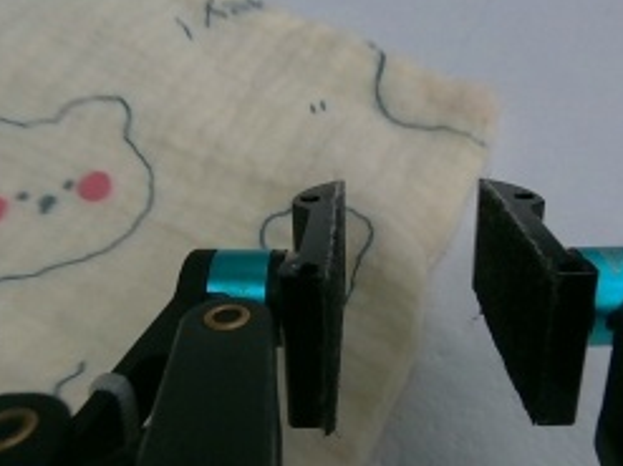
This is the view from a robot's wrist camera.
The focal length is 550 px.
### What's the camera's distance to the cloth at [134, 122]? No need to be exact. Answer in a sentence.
The estimated depth of the cloth at [134, 122] from the camera is 15 cm.

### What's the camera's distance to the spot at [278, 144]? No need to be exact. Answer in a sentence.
The estimated depth of the spot at [278, 144] from the camera is 14 cm.

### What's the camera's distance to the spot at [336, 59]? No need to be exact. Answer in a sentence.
The estimated depth of the spot at [336, 59] from the camera is 16 cm.

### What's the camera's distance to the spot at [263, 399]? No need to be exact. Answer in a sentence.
The estimated depth of the spot at [263, 399] from the camera is 6 cm.

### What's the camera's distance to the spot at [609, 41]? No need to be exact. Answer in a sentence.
The estimated depth of the spot at [609, 41] from the camera is 17 cm.

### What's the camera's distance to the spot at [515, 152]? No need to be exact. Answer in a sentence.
The estimated depth of the spot at [515, 152] from the camera is 15 cm.

